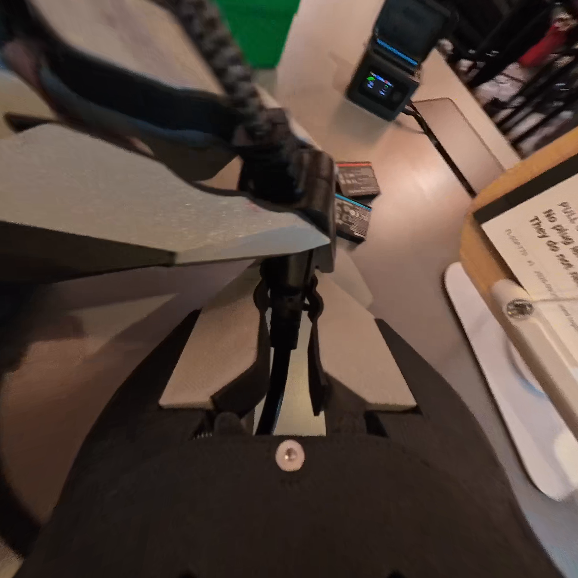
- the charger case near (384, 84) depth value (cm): 29.0
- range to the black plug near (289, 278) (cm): 11.0
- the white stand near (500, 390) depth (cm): 23.5
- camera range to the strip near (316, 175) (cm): 9.2
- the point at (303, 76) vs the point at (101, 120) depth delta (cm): 22.1
